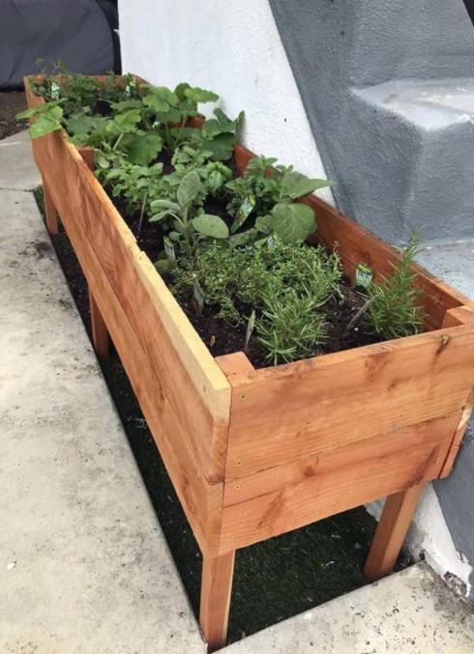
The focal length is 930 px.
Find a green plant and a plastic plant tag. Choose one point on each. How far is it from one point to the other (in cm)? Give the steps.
Green plant: at (267, 291), depth ~ 205.8 cm
Plastic plant tag: at (250, 329), depth ~ 196.2 cm
Offset across the image ~ 9.4 cm
Depth offset = 205.8 - 196.2 = 9.6 cm
Total distance = sqrt(offset across the image**2 + depth offset**2) = sqrt(9.4**2 + 9.6**2) = 13.4 cm
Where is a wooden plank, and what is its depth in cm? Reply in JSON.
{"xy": [136, 359], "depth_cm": 226.5}
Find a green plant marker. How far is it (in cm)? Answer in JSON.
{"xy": [243, 213], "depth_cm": 242.5}
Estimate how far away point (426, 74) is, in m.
2.239
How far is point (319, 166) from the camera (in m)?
2.417
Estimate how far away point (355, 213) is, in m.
2.300
